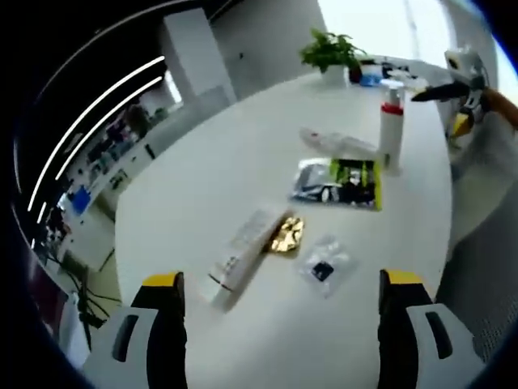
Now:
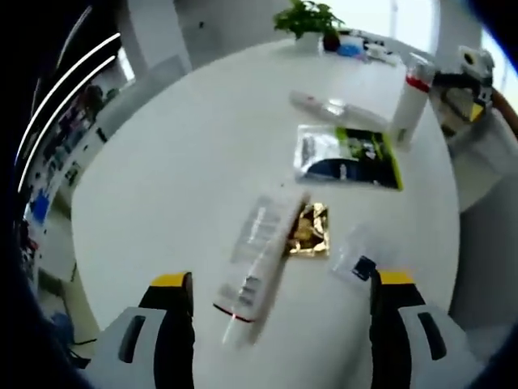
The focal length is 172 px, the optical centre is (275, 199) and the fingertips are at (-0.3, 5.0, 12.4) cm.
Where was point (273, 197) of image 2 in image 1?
[265, 211]
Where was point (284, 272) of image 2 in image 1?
[262, 263]
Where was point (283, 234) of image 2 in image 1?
[264, 235]
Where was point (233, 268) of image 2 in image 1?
[227, 253]
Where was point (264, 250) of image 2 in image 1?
[250, 243]
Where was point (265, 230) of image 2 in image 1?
[254, 231]
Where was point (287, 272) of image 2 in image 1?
[264, 264]
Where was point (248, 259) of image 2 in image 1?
[237, 248]
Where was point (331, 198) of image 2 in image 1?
[311, 214]
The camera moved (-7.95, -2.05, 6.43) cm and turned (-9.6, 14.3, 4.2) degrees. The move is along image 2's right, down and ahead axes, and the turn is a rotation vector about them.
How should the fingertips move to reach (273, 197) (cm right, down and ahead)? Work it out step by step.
Match in image 1: (265, 211)
Lens distortion: small
Corrected for the turn = (265, 211) rotated by (9.6, -14.3, -4.2) degrees = (220, 184)
Disparity in x = 220 − 273 = -53 px
Pixels from centre = 220 − 275 = -55 px
Depth = (focal length × move right − pixels from centre × move ahead) / disparity = (172 × (-7.95) − (-55) × 6.43) / (-53) = (-1367.4 − (-353.65)) / (-53) = -1013.75 / (-53) = 19.1 cm
Right of the camera = (x − centre x) × depth / focal length = (273 − 275) × 19.1 / 172 = -0.2 cm
Down from the camera = (y − centre y) × depth / focal length = (197 − 199) × 19.1 / 172 = -0.2 cm
From the fingertips = (right, down, depth) − fingertips = (-0.2, -0.2, 19.1) − (-0.3, 5.0, 12.4) = (0.1, -5.2, 6.7) cm
Between the fingers? no
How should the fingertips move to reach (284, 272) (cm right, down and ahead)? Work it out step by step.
Match in image 1: (262, 263)
Lens distortion: small
Corrected for the turn = (262, 263) rotated by (9.6, -14.3, -4.2) degrees = (223, 236)
Disparity in x = 223 − 284 = -61 px
Pixels from centre = 223 − 275 = -52 px
Depth = (focal length × move right − pixels from centre × move ahead) / disparity = (172 × (-7.95) − (-52) × 6.43) / (-61) = (-1367.4 − (-334.36)) / (-61) = -1033.04 / (-61) = 16.9 cm
Right of the camera ≈ 0.9 cm
Down from the camera ≈ 7.6 cm
From the fingertips = (right, down, depth) − fingertips = (0.9, 7.6, 16.9) − (-0.3, 5.0, 12.4) = (1.2, 2.6, 4.5) cm
Between the fingers? no
